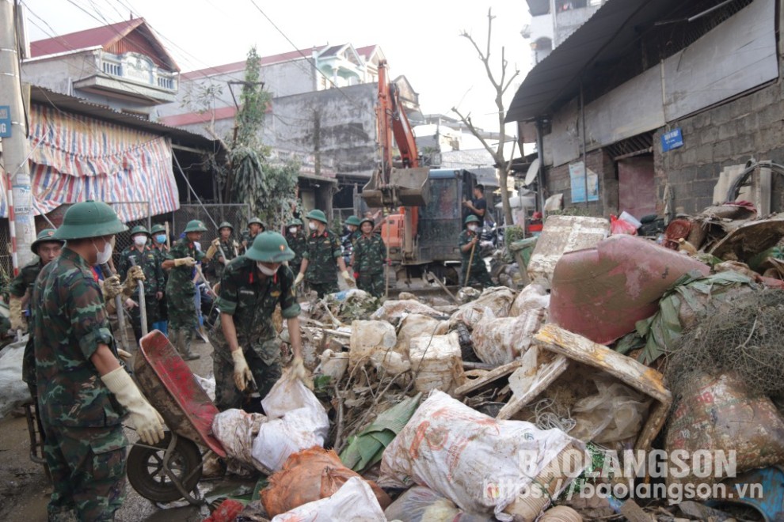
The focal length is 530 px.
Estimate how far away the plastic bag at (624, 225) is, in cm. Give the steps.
Endpoints: (609, 229), (637, 229)
Actual span ≈ 29.0 cm
Apparent span = 637 - 609 = 28 px
Depth = focal length · actual span / apparent span = 530 · 29.0 / 28 = 548.9 cm
